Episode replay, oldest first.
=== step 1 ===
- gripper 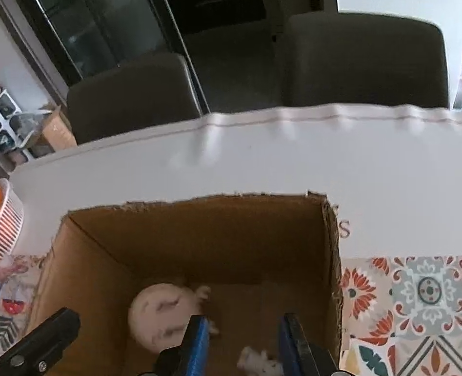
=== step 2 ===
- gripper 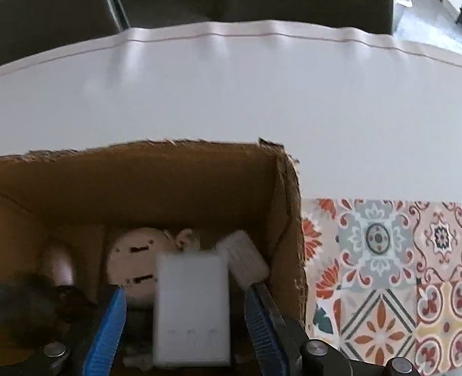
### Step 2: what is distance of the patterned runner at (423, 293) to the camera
10.0 in

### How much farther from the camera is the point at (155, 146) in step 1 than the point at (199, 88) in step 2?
7.3 in

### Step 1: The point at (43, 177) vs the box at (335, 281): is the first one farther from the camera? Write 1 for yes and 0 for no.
1

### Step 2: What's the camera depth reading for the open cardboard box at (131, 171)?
6.8 in

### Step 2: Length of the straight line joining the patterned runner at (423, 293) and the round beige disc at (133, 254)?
11.5 in

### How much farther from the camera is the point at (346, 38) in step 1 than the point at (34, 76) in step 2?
5.9 in

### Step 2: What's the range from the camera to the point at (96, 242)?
10.7 in

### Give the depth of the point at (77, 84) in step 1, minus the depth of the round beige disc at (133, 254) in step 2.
16.4 in

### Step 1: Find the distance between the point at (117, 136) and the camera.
24.6 in

